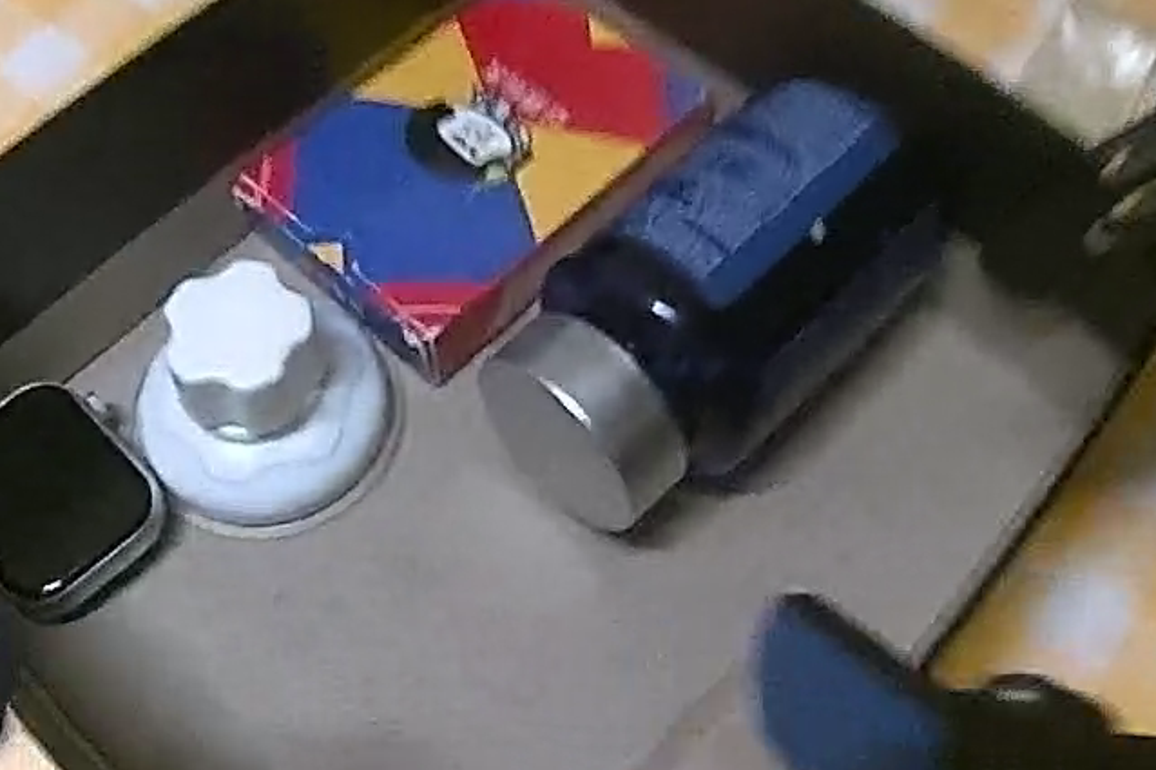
Prompt: Is the measured width of the white knob above 6 centimetres? Yes or no?
Response: no

Prompt: Looking at this image, is the silver cap @ [584, 421] too wide for a gripper whose fingers open to 2 centimetres? Yes or no?
Response: yes

Prompt: In the picture, would the silver cap @ [584, 421] be moved right or left to get to the white knob?
Response: left

